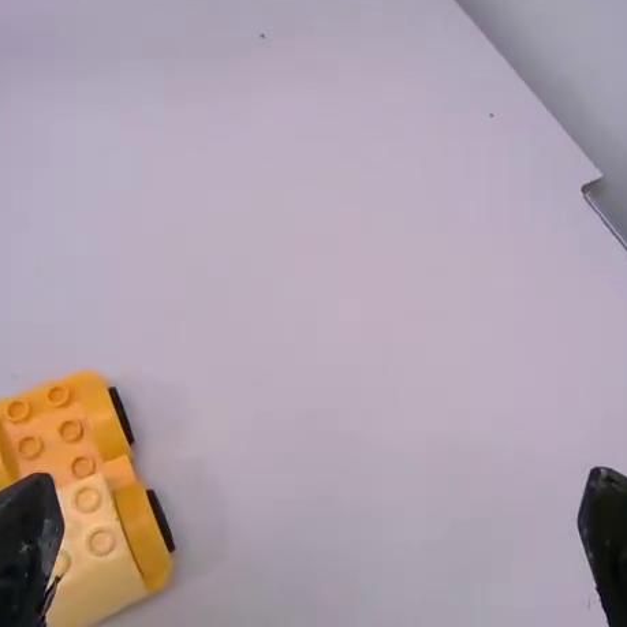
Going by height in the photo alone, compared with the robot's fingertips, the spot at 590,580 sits lower.
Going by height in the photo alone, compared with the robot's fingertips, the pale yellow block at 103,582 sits lower.
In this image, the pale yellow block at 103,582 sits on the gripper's left.
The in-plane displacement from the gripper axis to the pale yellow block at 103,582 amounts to 0.078 m to the left and 0.099 m down.
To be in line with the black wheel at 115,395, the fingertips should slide 0.090 m to the left.
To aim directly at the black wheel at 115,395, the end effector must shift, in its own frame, down.
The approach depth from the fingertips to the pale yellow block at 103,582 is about 0.057 m.
